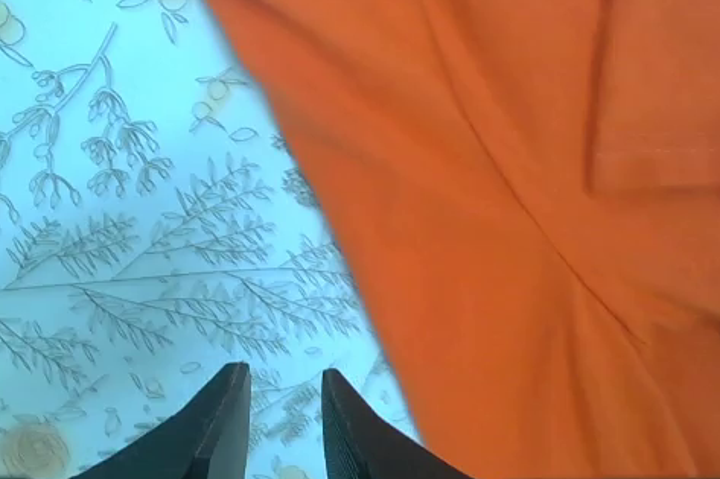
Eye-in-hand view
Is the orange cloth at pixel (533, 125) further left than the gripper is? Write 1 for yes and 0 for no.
0
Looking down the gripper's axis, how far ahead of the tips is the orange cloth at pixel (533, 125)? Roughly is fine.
about 9 centimeters
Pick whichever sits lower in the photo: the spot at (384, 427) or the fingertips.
the spot at (384, 427)
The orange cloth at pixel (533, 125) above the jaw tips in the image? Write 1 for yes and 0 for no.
1
